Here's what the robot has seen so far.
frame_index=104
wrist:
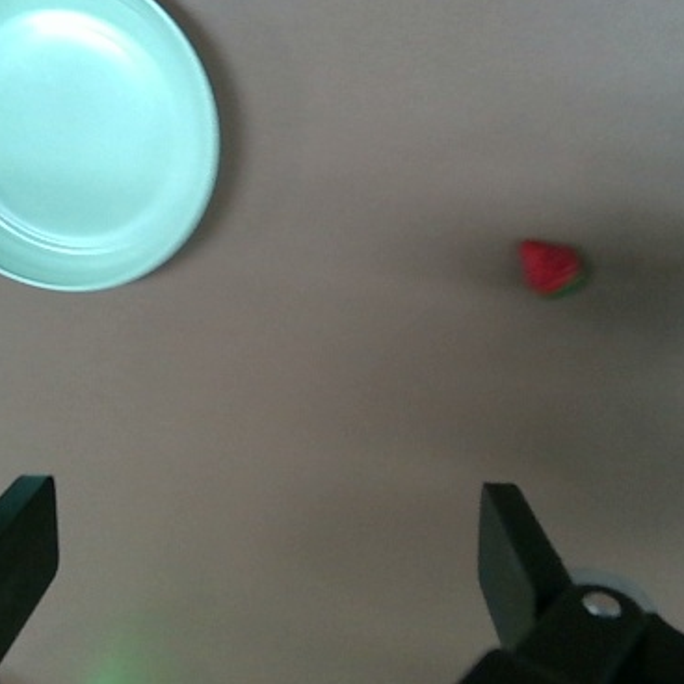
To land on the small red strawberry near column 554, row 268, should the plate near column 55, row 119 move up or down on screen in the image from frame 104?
down
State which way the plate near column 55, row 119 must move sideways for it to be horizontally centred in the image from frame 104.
right
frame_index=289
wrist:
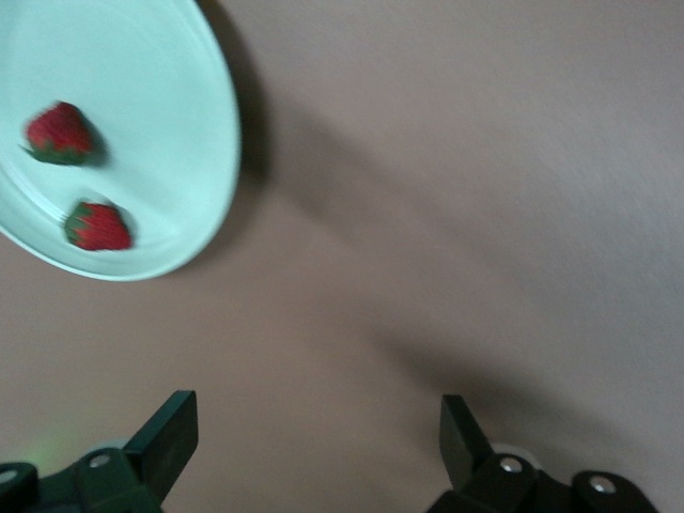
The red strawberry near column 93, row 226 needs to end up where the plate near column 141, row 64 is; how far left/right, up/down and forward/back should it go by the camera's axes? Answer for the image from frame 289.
4.0 cm to the right, then 8.8 cm up, then 2.3 cm back
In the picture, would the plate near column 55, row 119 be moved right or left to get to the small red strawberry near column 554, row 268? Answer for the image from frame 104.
right
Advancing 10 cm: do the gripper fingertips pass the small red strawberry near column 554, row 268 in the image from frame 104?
no
